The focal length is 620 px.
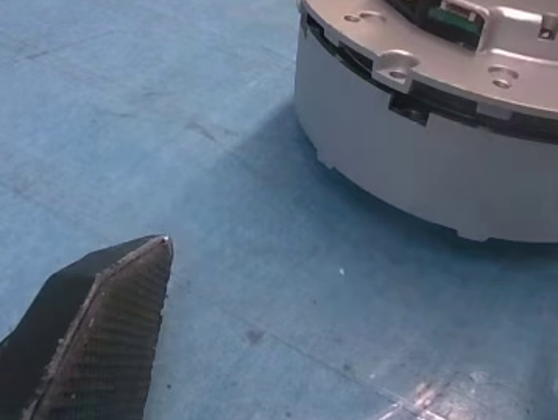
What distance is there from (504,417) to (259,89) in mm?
106

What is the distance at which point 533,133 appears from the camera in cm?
10.1

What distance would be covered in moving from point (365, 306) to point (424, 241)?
0.023 metres

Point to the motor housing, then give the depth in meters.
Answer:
[468,142], 0.105 meters

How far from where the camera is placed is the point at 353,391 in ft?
0.341

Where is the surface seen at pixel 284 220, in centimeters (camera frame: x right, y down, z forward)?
(0.1, 0.2, 13.3)

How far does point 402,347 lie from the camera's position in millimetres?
110

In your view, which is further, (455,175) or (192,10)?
(192,10)

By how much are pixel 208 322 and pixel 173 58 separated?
0.095 meters

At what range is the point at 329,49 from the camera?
117mm

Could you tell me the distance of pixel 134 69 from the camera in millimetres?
174

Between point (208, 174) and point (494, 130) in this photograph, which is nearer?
point (494, 130)

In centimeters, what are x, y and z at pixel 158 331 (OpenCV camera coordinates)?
(-2.0, 2.0, 10.4)

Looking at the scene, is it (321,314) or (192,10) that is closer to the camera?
(321,314)

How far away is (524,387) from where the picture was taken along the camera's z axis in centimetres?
10.5

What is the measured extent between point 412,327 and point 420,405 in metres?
0.016

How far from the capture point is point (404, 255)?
12.7 cm

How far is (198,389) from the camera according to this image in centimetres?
10.3
